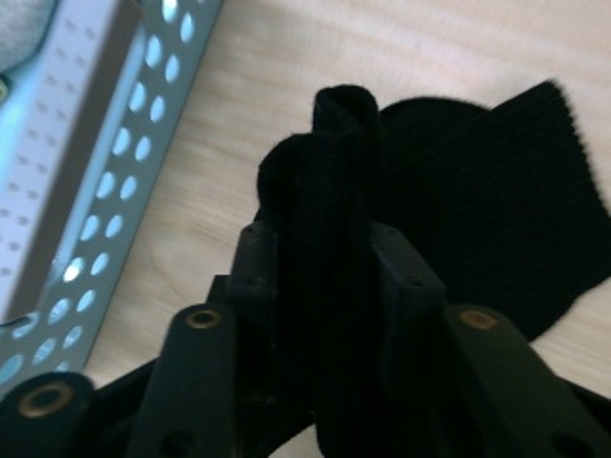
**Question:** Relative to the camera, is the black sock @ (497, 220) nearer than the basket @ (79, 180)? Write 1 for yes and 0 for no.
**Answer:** 0

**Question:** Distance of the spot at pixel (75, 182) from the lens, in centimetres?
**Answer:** Depth: 9.6 centimetres.

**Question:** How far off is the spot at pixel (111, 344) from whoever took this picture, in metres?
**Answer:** 0.173 metres from the camera.

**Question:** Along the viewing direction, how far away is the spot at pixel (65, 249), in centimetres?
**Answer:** Maybe 11.9 centimetres.

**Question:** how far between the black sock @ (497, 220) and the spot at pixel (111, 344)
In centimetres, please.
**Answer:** 15.9 centimetres

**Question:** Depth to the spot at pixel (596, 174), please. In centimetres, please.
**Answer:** That's 14.9 centimetres.

